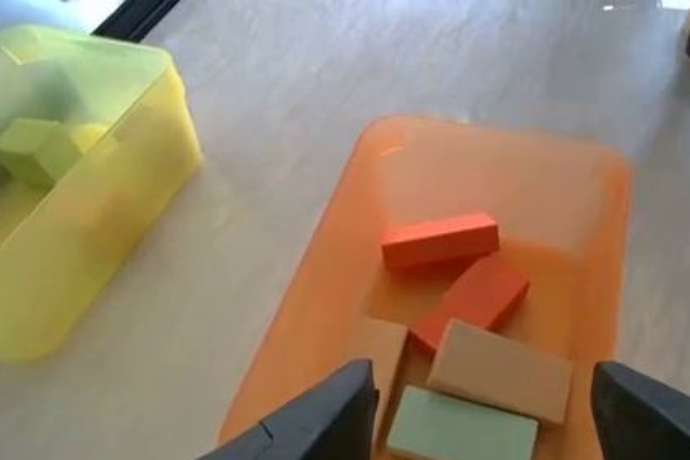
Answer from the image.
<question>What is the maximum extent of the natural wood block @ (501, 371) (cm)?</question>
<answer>6.0 cm</answer>
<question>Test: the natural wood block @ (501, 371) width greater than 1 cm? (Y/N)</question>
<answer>Y</answer>
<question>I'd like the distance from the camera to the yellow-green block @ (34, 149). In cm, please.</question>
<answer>30.7 cm</answer>
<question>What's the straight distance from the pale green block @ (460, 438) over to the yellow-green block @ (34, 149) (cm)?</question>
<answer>29.8 cm</answer>
